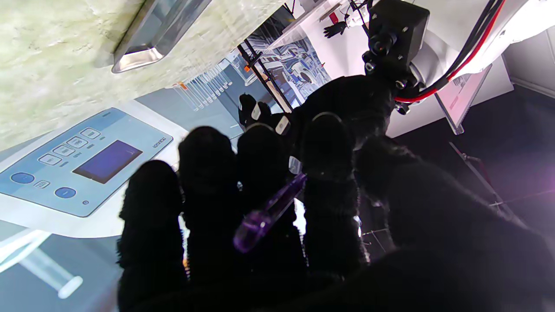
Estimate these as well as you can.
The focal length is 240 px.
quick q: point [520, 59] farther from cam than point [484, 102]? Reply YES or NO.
NO.
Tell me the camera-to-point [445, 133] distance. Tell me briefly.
That's 11.4 feet.
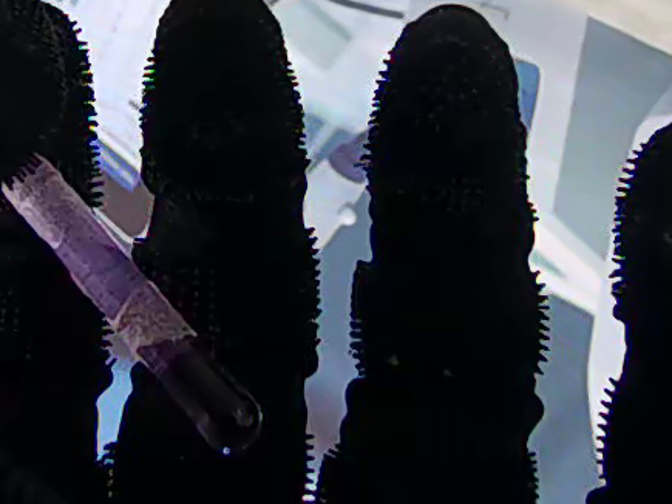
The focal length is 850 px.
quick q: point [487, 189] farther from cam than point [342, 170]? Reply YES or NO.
NO.
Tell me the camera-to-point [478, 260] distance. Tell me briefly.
That's 0.4 feet.
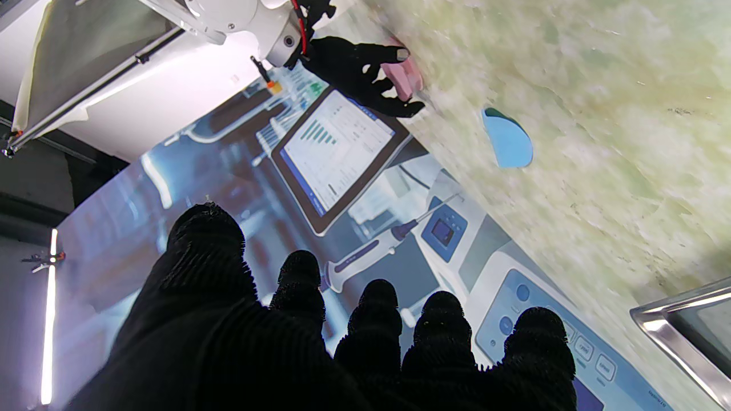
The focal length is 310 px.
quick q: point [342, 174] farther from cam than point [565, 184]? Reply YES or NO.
YES.
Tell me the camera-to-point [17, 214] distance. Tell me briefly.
That's 8.0 feet.
